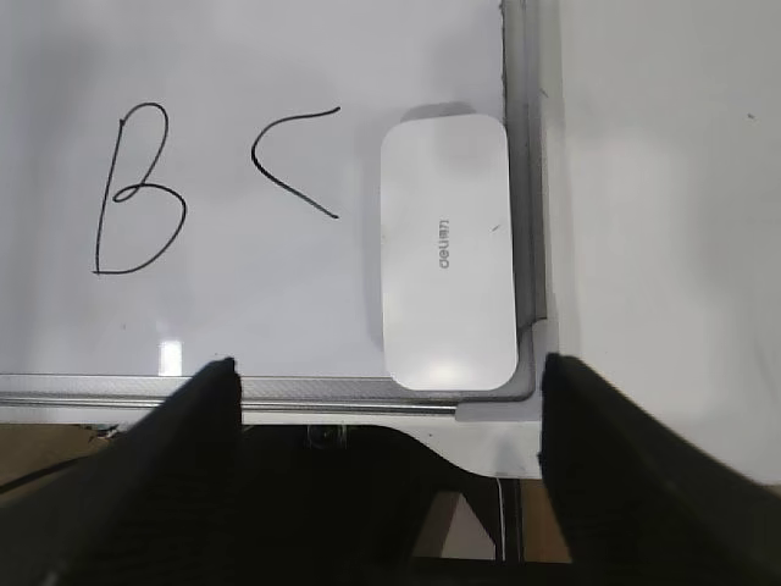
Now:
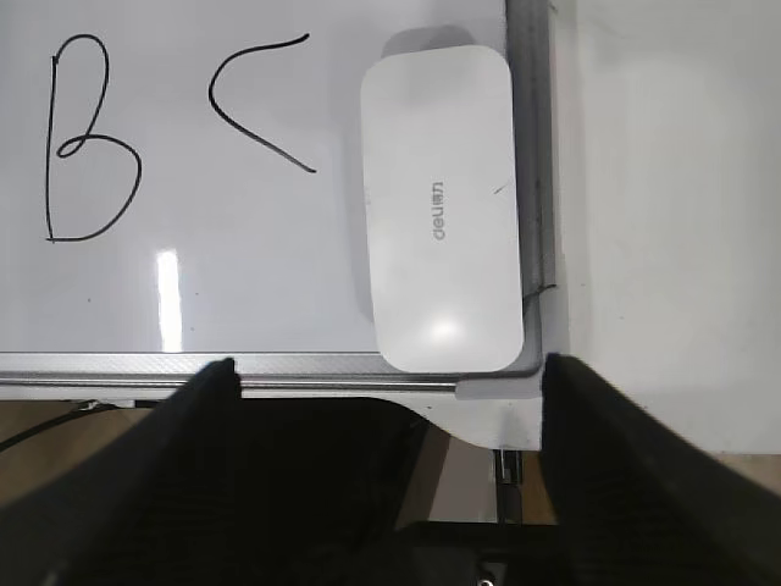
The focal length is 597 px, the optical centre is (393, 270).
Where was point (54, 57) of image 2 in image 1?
[121, 120]
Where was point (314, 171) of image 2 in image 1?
[337, 217]
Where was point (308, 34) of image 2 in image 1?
[339, 107]
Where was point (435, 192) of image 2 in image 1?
[441, 228]
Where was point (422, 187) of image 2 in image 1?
[431, 223]
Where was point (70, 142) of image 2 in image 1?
[125, 189]
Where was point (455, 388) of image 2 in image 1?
[455, 411]
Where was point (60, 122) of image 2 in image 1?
[119, 173]
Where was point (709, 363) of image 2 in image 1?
[686, 395]
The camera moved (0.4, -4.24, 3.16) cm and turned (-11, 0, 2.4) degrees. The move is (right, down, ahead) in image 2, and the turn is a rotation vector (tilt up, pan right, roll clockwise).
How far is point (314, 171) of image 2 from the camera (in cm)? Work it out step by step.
Same point in image 1: (337, 217)
Lens distortion: small
With the camera's turn undone = (337, 217) rotated by (11, 0, -2.4) degrees = (330, 101)
Shift in y = 101 - 171 = -70 px
Pixels from centre = 101 - 270 = -169 px
Depth = (focal length * move down - pixels from centre * move ahead) / shift = (597 * (-4.24) - (-169) * 3.16) / (-70) = (-2531.28 - (-534.04)) / (-70) = -1997.24 / (-70) = 28.5 cm
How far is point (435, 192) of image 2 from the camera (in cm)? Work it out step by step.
Same point in image 1: (441, 228)
Lens distortion: small
With the camera's turn undone = (441, 228) rotated by (11, 0, -2.4) degrees = (438, 108)
Shift in y = 108 - 192 = -84 px
Pixels from centre = 108 - 270 = -162 px
Depth = (focal length * move down - pixels from centre * move ahead) / shift = (597 * (-4.24) - (-162) * 3.16) / (-84) = (-2531.28 - (-511.92)) / (-84) = -2019.36 / (-84) = 24.0 cm
